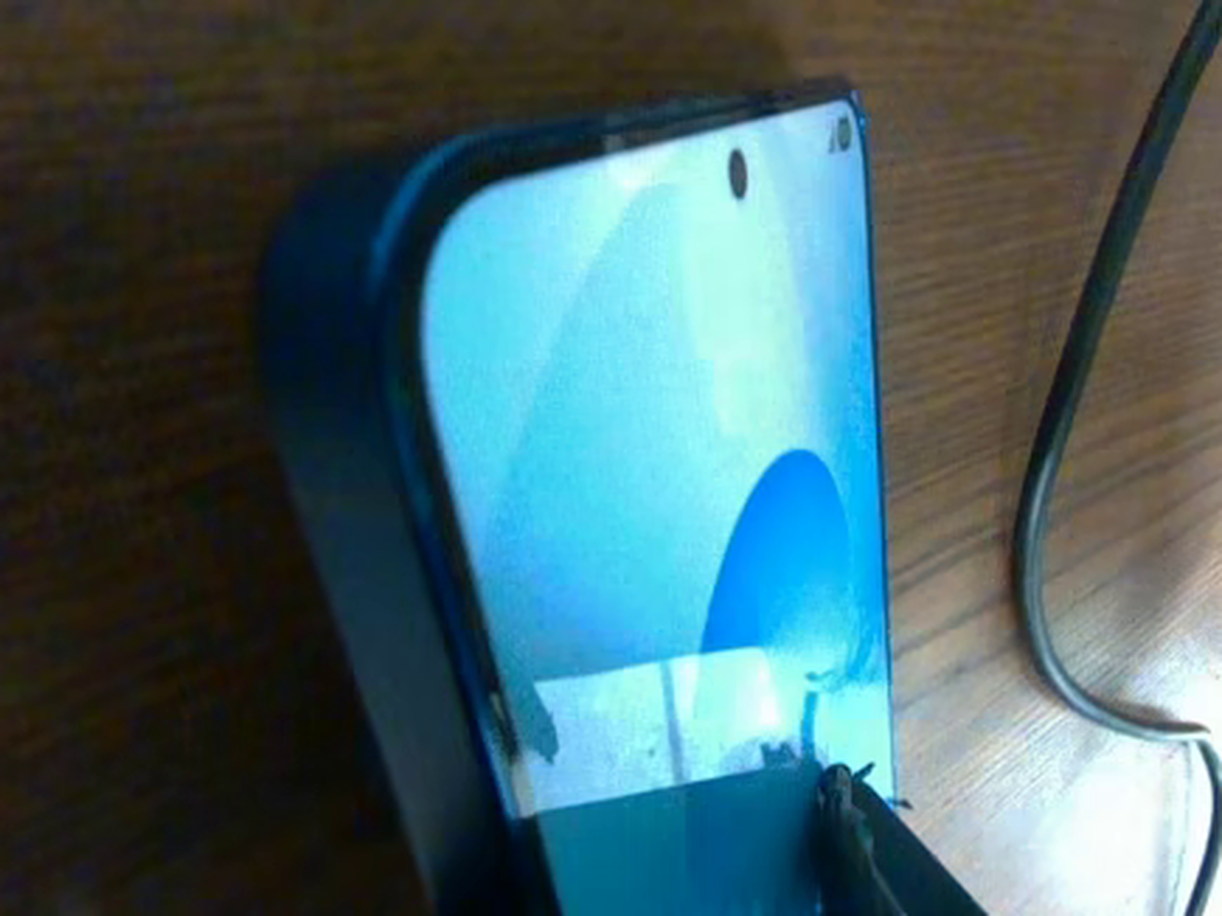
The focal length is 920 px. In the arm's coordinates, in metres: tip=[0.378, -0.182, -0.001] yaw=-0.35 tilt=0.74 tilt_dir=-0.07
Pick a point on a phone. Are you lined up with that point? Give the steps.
Phone: at (566, 313)
Spot straight below the gripper: (705, 830)
Offset right in the picture ~ -0.019 m
Offset up in the picture ~ 0.054 m
Picture right, in the arm's axes = (cos(yaw), sin(yaw)) = (cos(-0.35), sin(-0.35)) = (0.939, -0.343)
Picture up, in the arm's axes = (-sin(yaw), cos(yaw)) = (0.343, 0.939)
Move = offset right * picture right + offset up * picture up = -0.019 * (0.939, -0.343) + 0.054 * (0.343, 0.939) = (0.001, 0.057) m
Target = tip + move = (0.378, -0.182) + (0.001, 0.057) = (0.379, -0.125) m
Distance to move = sqrt(0.001**2 + 0.057**2) = 0.057 m
Lined up (within 0.02 m)? 0.057 >= 0.02, so no
